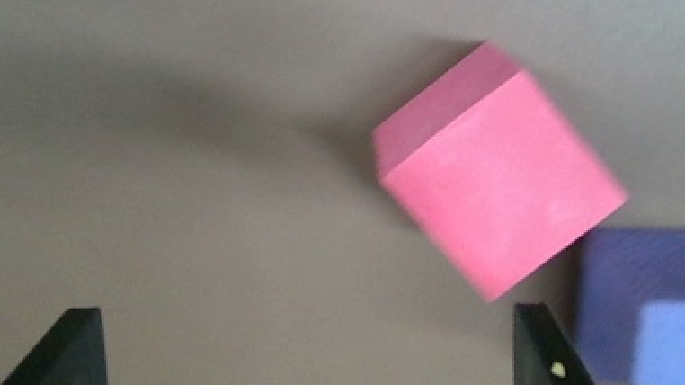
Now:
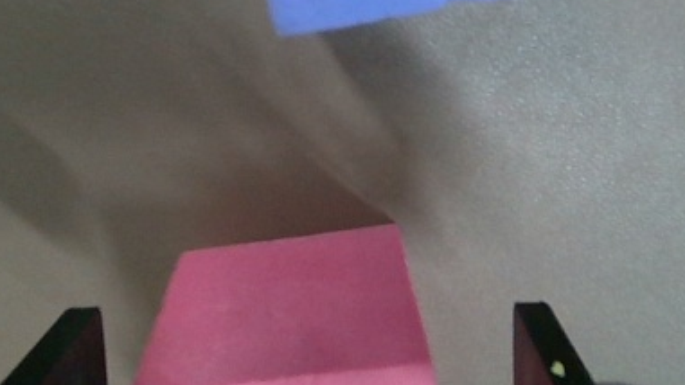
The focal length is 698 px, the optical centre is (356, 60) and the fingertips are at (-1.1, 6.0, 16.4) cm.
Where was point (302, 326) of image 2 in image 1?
[451, 103]
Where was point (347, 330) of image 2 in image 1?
[477, 89]
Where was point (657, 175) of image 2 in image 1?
out of view
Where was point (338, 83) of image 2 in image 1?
out of view
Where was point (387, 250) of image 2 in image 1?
[486, 53]
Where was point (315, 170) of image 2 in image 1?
[421, 36]
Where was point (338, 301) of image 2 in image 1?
[468, 85]
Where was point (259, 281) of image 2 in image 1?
[422, 108]
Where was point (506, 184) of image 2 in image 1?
out of view
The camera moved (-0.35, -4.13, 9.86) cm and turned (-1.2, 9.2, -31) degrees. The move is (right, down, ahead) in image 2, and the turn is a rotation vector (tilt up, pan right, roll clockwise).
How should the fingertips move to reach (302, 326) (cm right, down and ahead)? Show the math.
Same point in image 1: (451, 103)
Lens distortion: small
Without the rotation = (451, 103) rotated by (1.2, -9.2, 31) degrees = (312, 102)
Shift in y = 102 - 326 = -224 px
Pixels from centre = 102 - 60 = 42 px
Depth = (focal length * move down - pixels from centre * move ahead) / shift = (698 * (-4.13) - 42 * 9.86) / (-224) = (-2882.74 - 414.12) / (-224) = -3296.86 / (-224) = 14.7 cm
Right of the camera = (x - centre x) * depth / focal length = (302 - 356) * 14.7 / 698 = -1.1 cm
Down from the camera = (y - centre y) * depth / focal length = (326 - 60) * 14.7 / 698 = 5.6 cm
From the fingertips = (right, down, depth) - fingertips = (-1.1, 5.6, 14.7) - (-1.1, 6.0, 16.4) = (0.0, -0.4, -1.7) cm
Would closing now pinch that exact spot? yes
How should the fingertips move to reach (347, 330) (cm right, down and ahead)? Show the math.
Same point in image 1: (477, 89)
Lens distortion: small
Without the rotation = (477, 89) rotated by (1.2, -9.2, 31) degrees = (341, 103)
Shift in y = 103 - 330 = -227 px
Pixels from centre = 103 - 60 = 43 px
Depth = (focal length * move down - pixels from centre * move ahead) / shift = (698 * (-4.13) - 43 * 9.86) / (-227) = (-2882.74 - 423.98) / (-227) = -3306.72 / (-227) = 14.6 cm
Right of the camera = (x - centre x) * depth / focal length = (347 - 356) * 14.6 / 698 = -0.2 cm
Down from the camera = (y - centre y) * depth / focal length = (330 - 60) * 14.6 / 698 = 5.6 cm
From the fingertips = (right, down, depth) - fingertips = (-0.2, 5.6, 14.6) - (-1.1, 6.0, 16.4) = (0.9, -0.4, -1.8) cm
Would closing now pinch that exact spot? yes
